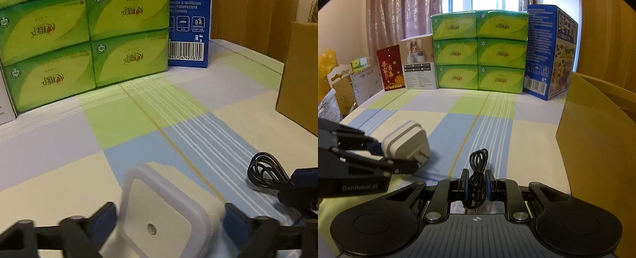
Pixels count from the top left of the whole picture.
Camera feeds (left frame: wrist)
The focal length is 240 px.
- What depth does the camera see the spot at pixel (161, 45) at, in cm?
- 37.8cm
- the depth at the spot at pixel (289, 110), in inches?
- 11.0in
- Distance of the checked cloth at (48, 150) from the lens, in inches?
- 9.6in
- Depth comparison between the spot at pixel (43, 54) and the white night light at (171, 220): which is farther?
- the spot at pixel (43, 54)
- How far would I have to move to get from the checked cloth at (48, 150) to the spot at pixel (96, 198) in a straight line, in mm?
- 94mm
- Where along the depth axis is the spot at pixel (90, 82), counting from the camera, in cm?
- 34.9cm
